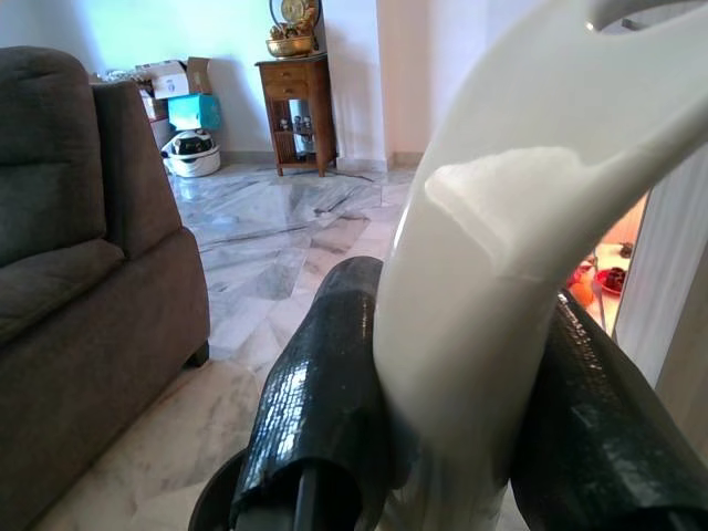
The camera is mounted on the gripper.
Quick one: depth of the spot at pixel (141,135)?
Around 104.8 centimeters.
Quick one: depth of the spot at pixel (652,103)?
Around 5.5 centimeters.
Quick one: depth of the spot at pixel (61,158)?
Around 92.1 centimeters.
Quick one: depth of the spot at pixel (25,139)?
Around 90.1 centimeters.
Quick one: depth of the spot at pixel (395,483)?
Around 6.5 centimeters.
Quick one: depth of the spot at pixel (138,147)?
Around 104.6 centimeters.
